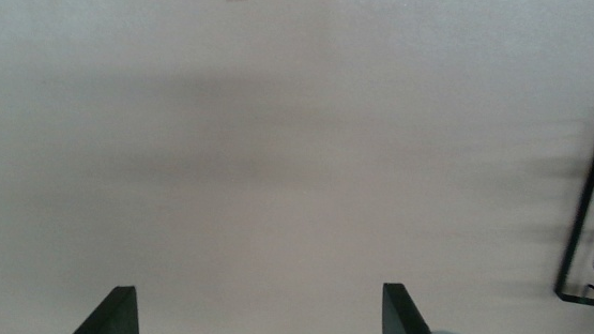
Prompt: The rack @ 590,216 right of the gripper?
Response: Yes

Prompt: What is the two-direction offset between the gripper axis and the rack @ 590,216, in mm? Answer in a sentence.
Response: The in-plane displacement from the gripper axis to the rack @ 590,216 amounts to 342 mm right and 53 mm down.

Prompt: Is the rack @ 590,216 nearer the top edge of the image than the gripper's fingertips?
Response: Yes.

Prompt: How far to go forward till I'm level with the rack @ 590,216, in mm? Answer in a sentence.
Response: The approach depth from the fingertips to the rack @ 590,216 is about 285 mm.

